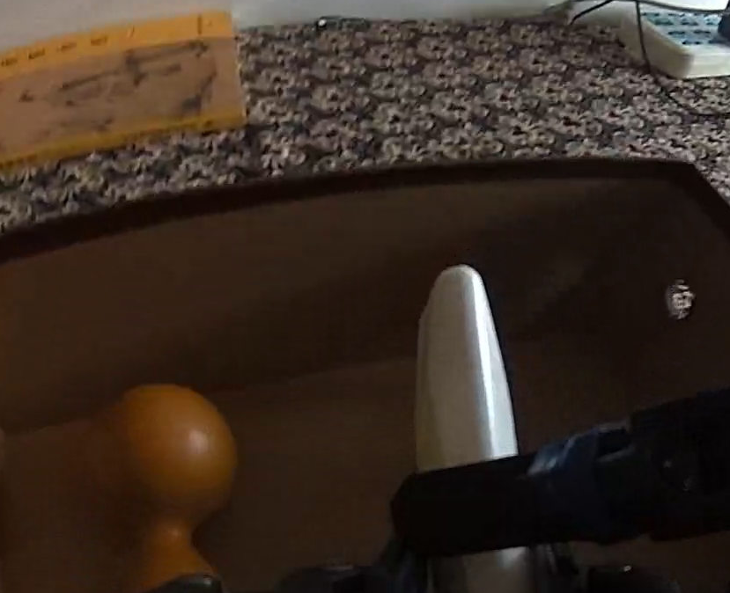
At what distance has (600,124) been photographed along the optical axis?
46.4 centimetres

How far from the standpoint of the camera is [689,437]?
0.255 ft

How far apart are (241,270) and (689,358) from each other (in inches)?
7.66

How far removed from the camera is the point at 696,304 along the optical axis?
25.8cm

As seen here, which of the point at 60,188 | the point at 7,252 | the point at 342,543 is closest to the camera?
the point at 7,252

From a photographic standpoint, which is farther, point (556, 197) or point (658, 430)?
point (556, 197)

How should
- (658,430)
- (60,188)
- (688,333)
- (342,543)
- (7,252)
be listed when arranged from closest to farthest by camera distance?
1. (658,430)
2. (7,252)
3. (342,543)
4. (688,333)
5. (60,188)

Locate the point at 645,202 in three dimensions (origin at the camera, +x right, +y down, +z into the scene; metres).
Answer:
(0.115, -0.041, 0.255)

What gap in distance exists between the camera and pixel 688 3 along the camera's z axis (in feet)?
1.995

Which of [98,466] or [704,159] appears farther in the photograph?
[704,159]

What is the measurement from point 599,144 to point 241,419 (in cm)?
32.3

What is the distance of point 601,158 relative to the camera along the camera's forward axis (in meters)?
0.244

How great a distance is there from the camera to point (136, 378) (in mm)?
249

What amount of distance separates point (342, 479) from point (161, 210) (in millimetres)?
125

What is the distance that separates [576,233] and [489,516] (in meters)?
0.186

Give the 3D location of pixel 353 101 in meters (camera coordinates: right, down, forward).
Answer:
(-0.012, -0.140, 0.459)

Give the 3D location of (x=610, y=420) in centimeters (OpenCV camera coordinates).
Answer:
(11.1, 5.6, 28.0)

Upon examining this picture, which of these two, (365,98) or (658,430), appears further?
(365,98)

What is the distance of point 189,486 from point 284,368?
0.077 metres

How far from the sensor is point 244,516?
0.240 metres

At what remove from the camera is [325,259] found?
0.239 m

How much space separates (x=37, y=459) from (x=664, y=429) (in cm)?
24.6

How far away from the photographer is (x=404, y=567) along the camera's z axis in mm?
106
